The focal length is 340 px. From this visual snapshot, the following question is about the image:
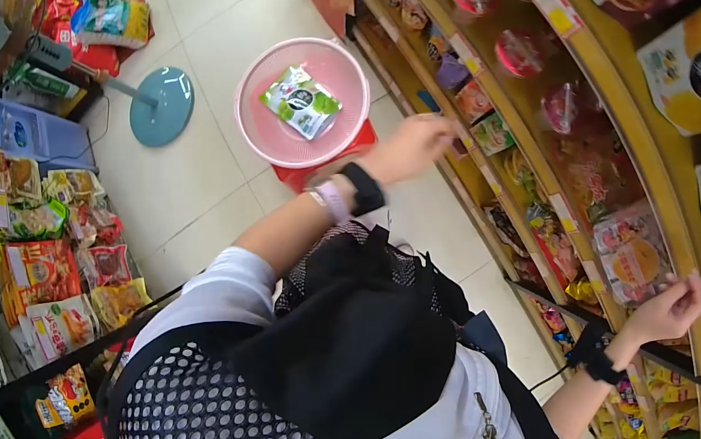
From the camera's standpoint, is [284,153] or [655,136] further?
[284,153]

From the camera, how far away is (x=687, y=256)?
0.28 meters

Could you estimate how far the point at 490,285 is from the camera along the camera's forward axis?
1299mm

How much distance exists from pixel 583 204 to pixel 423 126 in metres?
0.36

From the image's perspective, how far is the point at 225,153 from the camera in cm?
131.6

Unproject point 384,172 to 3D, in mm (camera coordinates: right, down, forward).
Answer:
(40, -55, 398)

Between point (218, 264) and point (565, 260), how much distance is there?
2.623 feet

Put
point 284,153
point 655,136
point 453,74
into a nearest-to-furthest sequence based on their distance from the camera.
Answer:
point 655,136, point 453,74, point 284,153

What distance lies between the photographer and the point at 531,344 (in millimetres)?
1265

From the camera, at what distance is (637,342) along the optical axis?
292mm

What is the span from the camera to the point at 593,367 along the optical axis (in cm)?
33.5

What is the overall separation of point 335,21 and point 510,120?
2.898 ft

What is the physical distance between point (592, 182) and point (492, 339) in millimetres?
348

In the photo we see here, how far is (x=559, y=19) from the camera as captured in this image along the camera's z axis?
291 millimetres

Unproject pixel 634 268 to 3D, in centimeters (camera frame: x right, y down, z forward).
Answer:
(50.4, 10.5, 45.9)

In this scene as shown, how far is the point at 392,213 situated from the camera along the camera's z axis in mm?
1291

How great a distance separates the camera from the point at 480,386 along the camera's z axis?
0.19m

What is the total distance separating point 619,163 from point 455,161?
682 mm

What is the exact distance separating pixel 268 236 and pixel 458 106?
635mm

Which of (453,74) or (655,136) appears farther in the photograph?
(453,74)

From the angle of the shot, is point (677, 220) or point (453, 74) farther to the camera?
point (453, 74)

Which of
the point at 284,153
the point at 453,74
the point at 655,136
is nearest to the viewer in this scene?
the point at 655,136

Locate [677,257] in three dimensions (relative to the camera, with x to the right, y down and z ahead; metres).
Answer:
(0.423, 0.065, 0.295)
